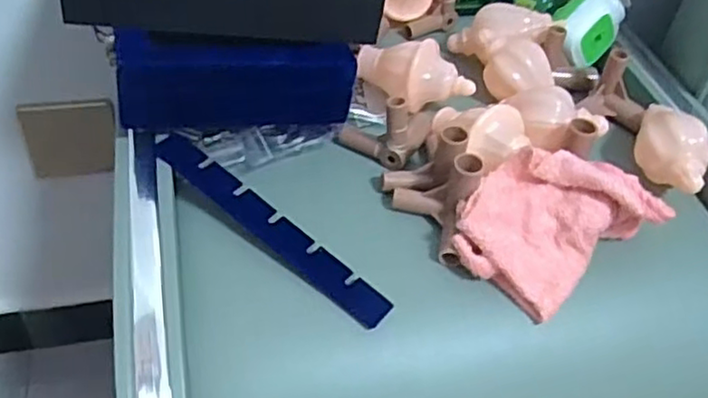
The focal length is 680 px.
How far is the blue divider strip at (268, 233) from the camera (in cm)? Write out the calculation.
Endpoints: (160, 141), (382, 319)
Actual size ~ 17.5 cm
Apparent size = sqrt((382 - 160)**2 + (319 - 141)**2) = 285 px
Distance = focal length * actual size / apparent size = 680 * 17.5 / 285 = 41.8 cm
